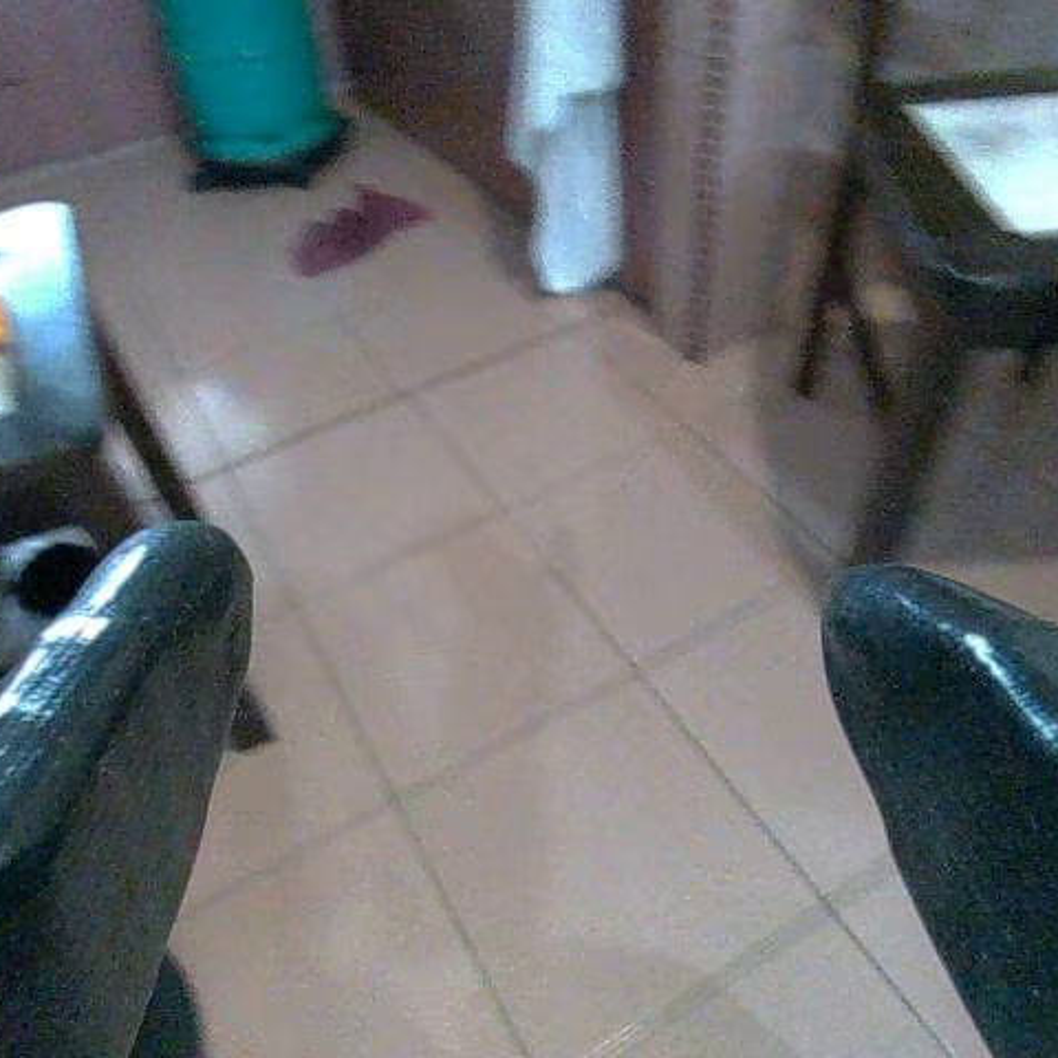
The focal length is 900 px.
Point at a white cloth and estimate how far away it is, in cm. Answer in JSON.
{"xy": [569, 65], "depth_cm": 108.2}
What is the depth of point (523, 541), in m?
1.035
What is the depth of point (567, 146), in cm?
117.4
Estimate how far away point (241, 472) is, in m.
1.162
